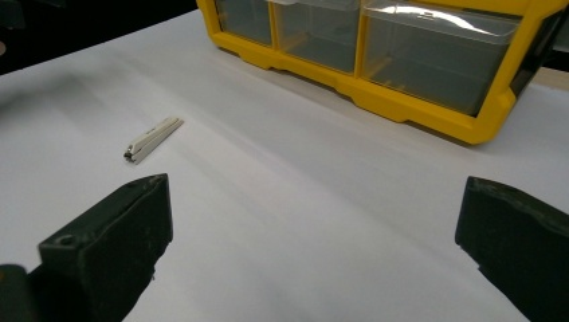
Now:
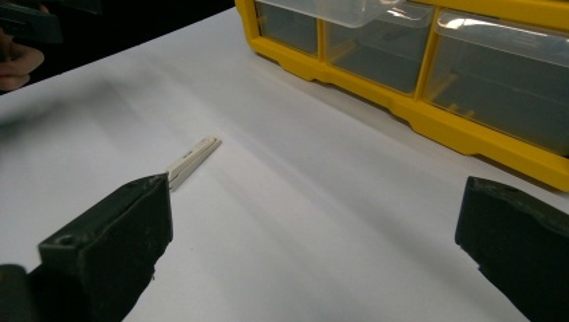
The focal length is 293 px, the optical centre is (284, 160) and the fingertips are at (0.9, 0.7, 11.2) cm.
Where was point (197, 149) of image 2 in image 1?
[160, 126]
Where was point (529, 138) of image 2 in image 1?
[446, 103]
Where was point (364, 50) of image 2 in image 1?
[315, 41]
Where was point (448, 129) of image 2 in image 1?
[384, 101]
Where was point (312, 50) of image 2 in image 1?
[268, 41]
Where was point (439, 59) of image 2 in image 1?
[371, 40]
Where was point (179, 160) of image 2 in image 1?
[141, 136]
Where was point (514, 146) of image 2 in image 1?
[435, 110]
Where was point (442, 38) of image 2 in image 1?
[369, 19]
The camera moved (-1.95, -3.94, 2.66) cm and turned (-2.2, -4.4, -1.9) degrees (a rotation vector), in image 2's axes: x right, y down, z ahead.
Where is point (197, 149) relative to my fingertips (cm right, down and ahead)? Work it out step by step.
Match in image 1: (160, 126)
Lens distortion: small
Without the rotation = (160, 126) rotated by (2.2, 4.4, 1.9) degrees = (186, 112)
Shift in y = 112 - 149 = -37 px
Pixels from centre = 112 - 160 = -48 px
Depth = (focal length × move down - pixels from centre × move ahead) / shift = (293 × (-3.94) - (-48) × 2.66) / (-37) = (-1154.42 - (-127.68)) / (-37) = -1026.74 / (-37) = 27.7 cm
Right of the camera = (x - centre x) × depth / focal length = (197 - 284) × 27.7 / 293 = -8.2 cm
Down from the camera = (y - centre y) × depth / focal length = (149 - 160) × 27.7 / 293 = -1.0 cm
Offset = (right, down, depth) - fingertips = (-8.2, -1.0, 27.7) - (0.9, 0.7, 11.2) = (-9.1, -1.7, 16.5) cm
Between the fingers? no
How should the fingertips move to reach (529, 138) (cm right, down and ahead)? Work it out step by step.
Match in image 1: (446, 103)
Lens distortion: small
Without the rotation = (446, 103) rotated by (2.2, 4.4, 1.9) degrees = (480, 94)
Shift in x = 480 - 529 = -49 px
Pixels from centre = 480 - 284 = 196 px
Depth = (focal length × move right - pixels from centre × move ahead) / shift = (293 × (-1.95) - 196 × 2.66) / (-49) = (-571.35 - 521.36) / (-49) = -1092.71 / (-49) = 22.3 cm
Right of the camera ≈ 18.9 cm
Down from the camera ≈ -1.7 cm
Offset = (right, down, depth) - fingertips = (18.9, -1.7, 22.3) - (0.9, 0.7, 11.2) = (18.0, -2.4, 11.1) cm
Between the fingers? no
